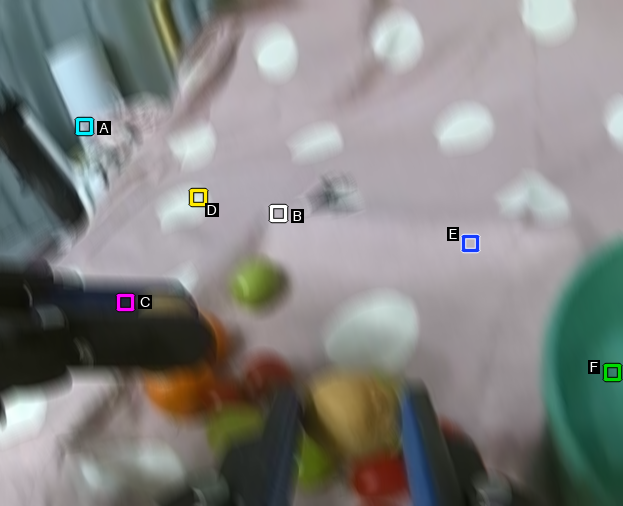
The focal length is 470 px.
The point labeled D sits 57.8 centimetres from the camera.
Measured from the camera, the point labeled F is 21.5 centimetres away.
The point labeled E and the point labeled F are 14.4 centimetres apart.
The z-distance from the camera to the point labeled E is 32.8 centimetres.
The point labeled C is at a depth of 15.3 centimetres.
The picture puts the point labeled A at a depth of 80.0 centimetres.
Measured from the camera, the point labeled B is 43.1 centimetres away.
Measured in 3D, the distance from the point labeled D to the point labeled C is 44.1 centimetres.
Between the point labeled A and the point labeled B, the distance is 58.7 centimetres.
